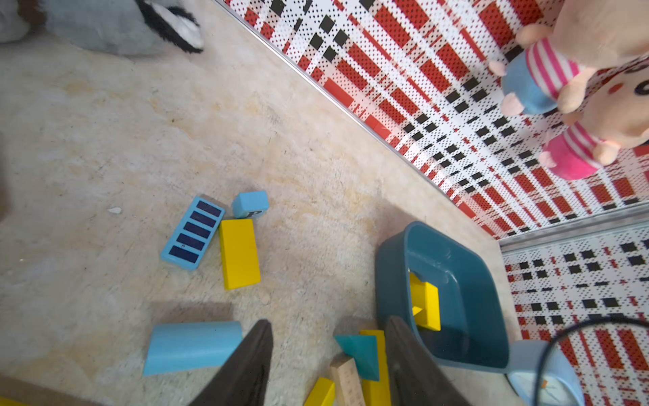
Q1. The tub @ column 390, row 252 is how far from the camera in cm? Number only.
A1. 32.2

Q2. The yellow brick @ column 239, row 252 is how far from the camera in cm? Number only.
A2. 21.9

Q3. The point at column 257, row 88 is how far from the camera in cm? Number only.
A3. 33.1

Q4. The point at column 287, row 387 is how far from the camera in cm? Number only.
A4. 21.5

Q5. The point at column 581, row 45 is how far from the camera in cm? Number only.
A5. 26.1

